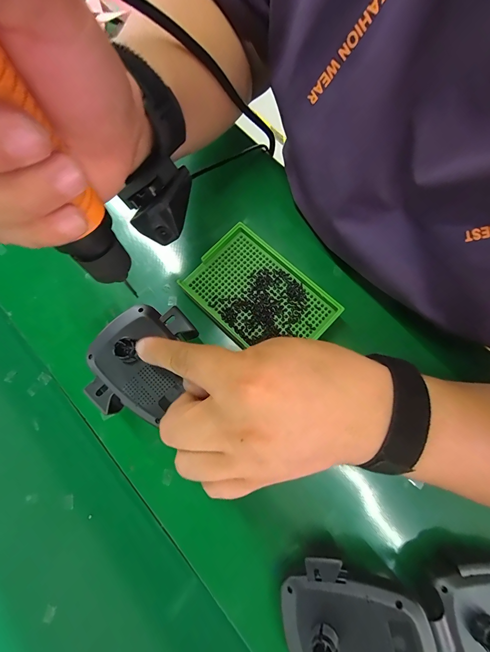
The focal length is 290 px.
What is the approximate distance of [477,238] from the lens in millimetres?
186

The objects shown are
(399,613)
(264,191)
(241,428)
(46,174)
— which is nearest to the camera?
(46,174)

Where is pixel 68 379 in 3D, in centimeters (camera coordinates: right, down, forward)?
(-17.6, 5.3, 29.1)

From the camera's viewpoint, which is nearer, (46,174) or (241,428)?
(46,174)

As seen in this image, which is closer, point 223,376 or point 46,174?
point 46,174

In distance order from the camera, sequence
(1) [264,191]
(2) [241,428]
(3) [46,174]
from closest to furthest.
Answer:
(3) [46,174], (2) [241,428], (1) [264,191]

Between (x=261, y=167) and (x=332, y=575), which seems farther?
(x=261, y=167)

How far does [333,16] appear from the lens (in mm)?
179

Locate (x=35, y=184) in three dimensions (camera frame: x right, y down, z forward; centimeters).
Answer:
(-7.7, -5.2, 10.7)

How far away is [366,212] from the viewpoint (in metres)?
0.236

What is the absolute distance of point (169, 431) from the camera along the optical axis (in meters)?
0.161

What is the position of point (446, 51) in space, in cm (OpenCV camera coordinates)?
(10.5, -14.3, 15.1)

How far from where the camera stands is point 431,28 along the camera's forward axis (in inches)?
5.85

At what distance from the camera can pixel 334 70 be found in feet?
0.649

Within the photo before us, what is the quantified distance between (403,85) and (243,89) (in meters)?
0.217

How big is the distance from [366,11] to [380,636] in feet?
1.298

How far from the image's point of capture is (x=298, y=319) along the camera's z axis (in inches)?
11.09

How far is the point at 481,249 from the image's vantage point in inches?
7.35

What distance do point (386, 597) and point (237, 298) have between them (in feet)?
0.842

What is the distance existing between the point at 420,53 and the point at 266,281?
0.605 feet

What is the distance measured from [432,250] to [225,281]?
177 millimetres

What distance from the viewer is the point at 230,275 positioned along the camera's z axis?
296mm

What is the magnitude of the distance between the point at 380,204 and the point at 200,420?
20.4cm
